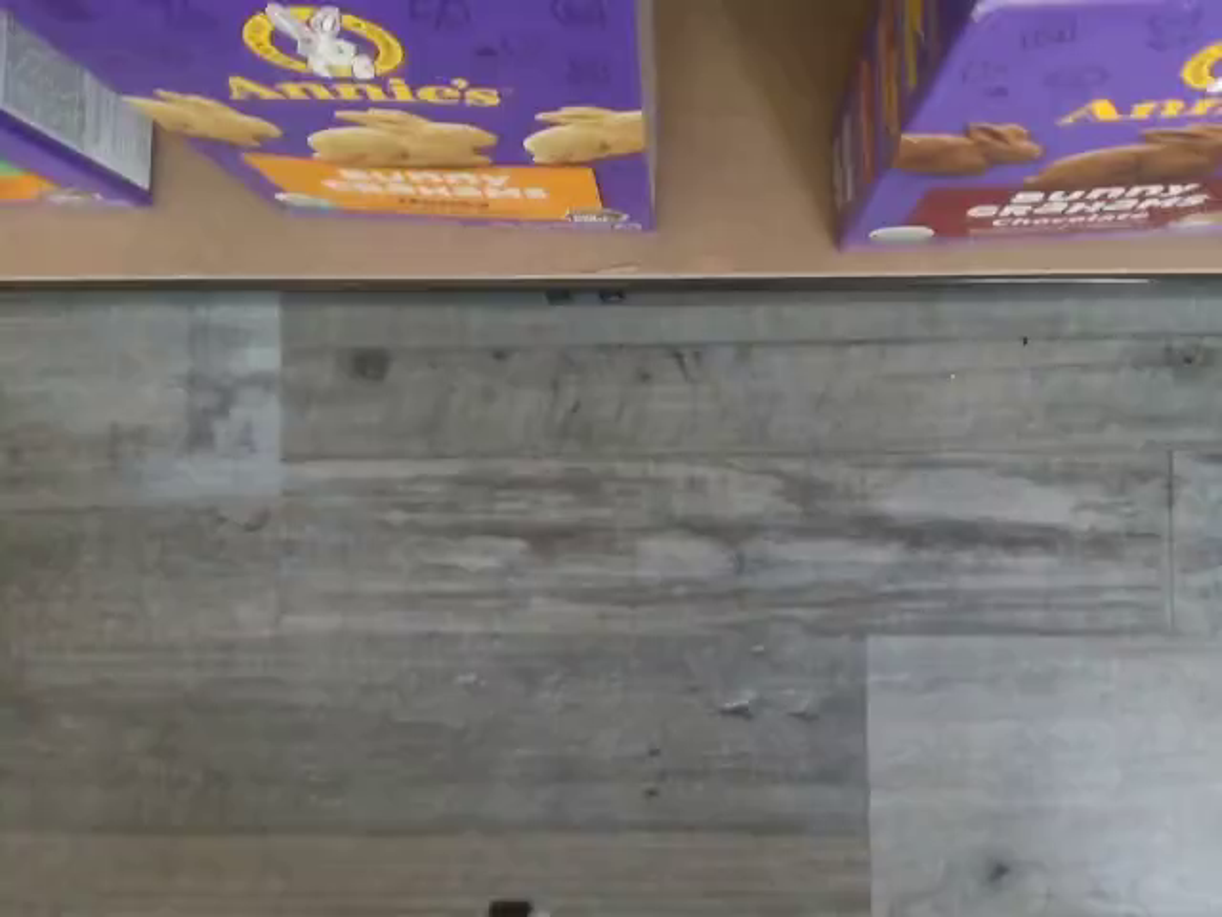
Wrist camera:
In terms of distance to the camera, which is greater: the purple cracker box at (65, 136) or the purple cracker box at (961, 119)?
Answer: Looks like the purple cracker box at (65, 136).
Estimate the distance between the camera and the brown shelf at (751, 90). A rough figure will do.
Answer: Maybe 42 cm.
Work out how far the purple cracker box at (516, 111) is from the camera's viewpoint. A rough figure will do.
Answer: The depth is 29 cm.
